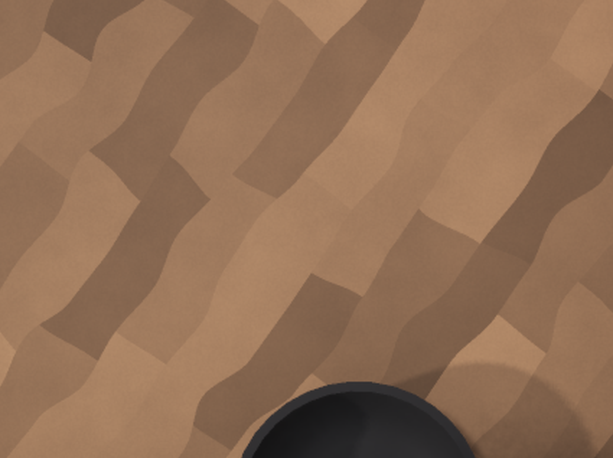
1. Depth of the spot at pixel <283, 170> from the viewer?
23 centimetres
2. How far is it from the spot at pixel <283, 170> over to the spot at pixel <221, 281>?
4 centimetres
3. What distance is the spot at pixel <221, 281> from the camera at?
23 centimetres
